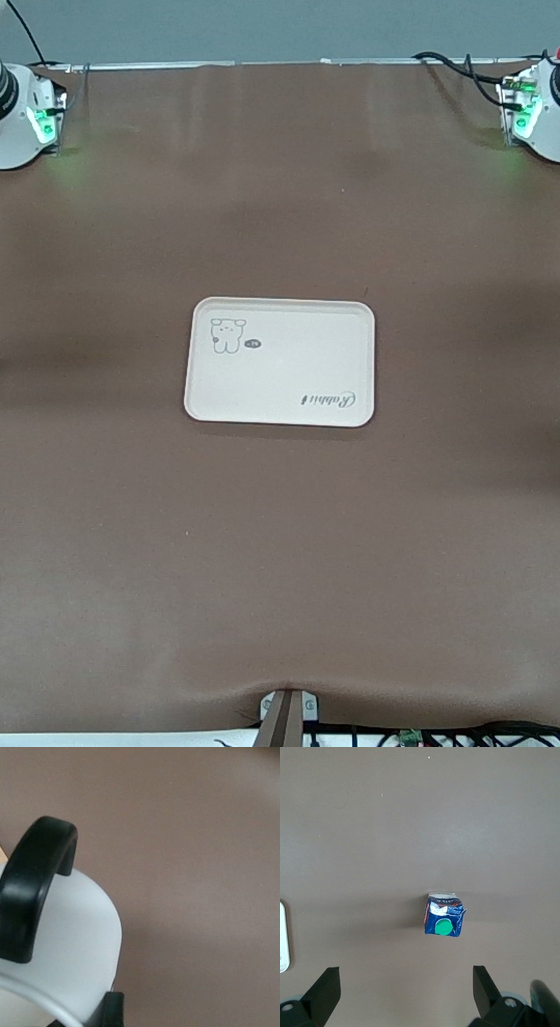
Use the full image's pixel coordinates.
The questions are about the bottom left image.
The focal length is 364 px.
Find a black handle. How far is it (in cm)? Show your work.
Location: (31, 890)
Endpoints: (0, 875), (46, 895)
Apparent size = sqrt((46 - 0)^2 + (895 - 875)^2) = 50 px
Real size: about 1.8 cm
Depth = focal length * real size / apparent size = 364 * 1.8 / 50 = 13.1 cm
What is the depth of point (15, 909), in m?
0.13
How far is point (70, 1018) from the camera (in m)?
0.13
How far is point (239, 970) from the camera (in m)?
0.56
